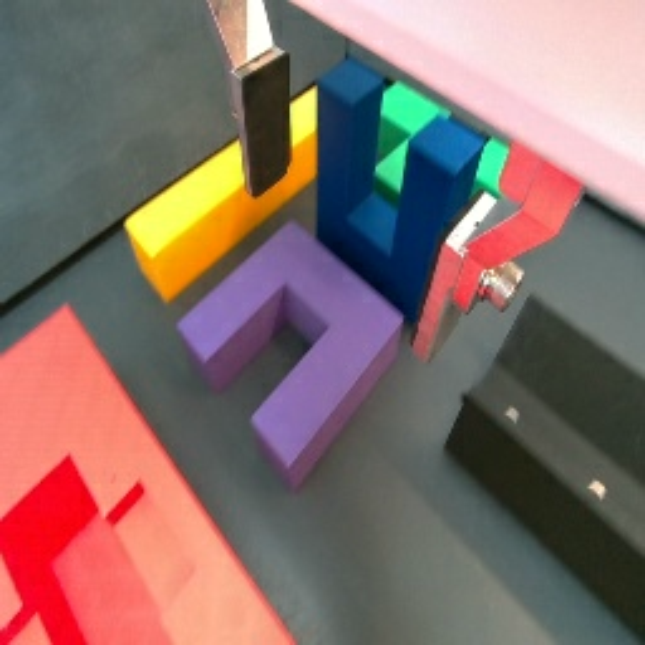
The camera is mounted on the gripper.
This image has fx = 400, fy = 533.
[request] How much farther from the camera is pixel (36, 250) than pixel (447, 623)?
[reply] 3.7 in
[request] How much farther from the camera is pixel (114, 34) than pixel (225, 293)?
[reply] 2.4 in
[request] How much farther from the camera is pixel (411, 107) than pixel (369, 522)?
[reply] 5.5 in
